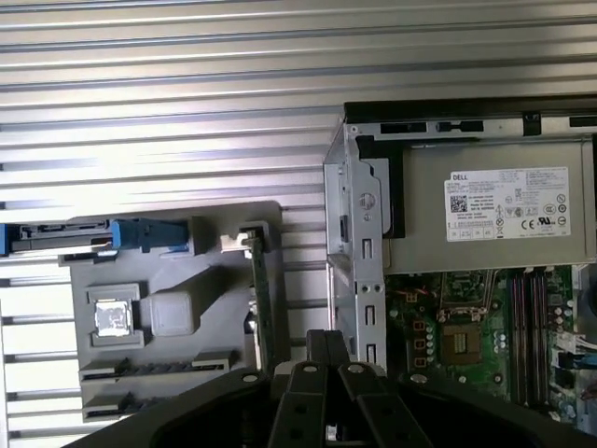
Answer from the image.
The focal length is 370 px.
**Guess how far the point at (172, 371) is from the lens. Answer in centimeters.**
Its depth is about 35.7 centimeters.

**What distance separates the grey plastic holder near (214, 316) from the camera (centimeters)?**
About 37.1 centimeters from the camera.

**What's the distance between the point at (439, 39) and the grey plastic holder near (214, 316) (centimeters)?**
Approximately 36.3 centimeters.

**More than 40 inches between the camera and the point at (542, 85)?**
no

